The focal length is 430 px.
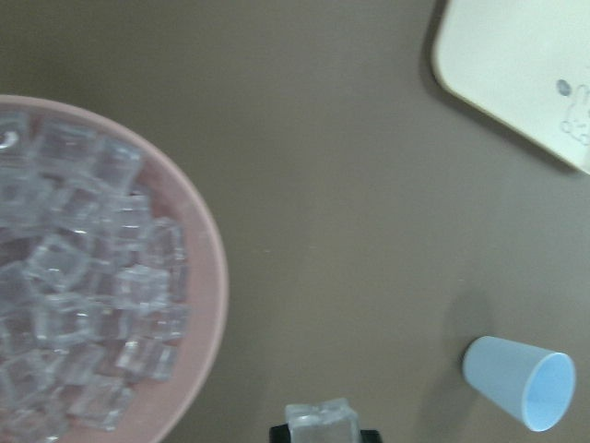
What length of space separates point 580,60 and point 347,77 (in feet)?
1.04

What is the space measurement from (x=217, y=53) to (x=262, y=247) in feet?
0.49

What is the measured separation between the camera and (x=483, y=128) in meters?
0.45

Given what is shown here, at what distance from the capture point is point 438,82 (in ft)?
1.29

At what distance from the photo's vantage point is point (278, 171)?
34.1 cm

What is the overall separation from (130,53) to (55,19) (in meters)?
0.04

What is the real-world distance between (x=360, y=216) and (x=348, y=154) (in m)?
0.06

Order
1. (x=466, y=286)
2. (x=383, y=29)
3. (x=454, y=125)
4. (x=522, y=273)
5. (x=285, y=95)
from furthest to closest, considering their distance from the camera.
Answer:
(x=522, y=273) > (x=466, y=286) > (x=454, y=125) > (x=383, y=29) > (x=285, y=95)

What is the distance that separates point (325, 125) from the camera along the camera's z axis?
355 millimetres

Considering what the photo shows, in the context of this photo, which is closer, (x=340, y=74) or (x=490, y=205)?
(x=340, y=74)

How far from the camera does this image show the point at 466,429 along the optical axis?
486mm

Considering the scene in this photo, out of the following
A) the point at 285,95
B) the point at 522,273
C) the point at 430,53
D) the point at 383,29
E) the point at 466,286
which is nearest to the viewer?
the point at 285,95

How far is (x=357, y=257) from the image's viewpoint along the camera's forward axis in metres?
0.39

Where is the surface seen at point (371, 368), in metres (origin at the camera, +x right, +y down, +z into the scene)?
(0.072, 0.139, 0.411)

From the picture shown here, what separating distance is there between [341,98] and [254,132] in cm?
8.4

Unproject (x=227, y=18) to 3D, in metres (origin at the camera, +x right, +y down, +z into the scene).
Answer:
(-0.049, -0.147, 0.307)

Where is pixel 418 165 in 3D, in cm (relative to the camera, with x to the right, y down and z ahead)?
(11.6, -5.5, 40.6)

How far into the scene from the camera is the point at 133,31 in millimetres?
280

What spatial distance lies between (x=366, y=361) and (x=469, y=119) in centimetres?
26.2

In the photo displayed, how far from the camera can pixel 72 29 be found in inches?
10.42

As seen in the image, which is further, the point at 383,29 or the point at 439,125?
the point at 439,125

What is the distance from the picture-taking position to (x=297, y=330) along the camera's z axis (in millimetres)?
367

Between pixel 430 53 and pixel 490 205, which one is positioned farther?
pixel 490 205
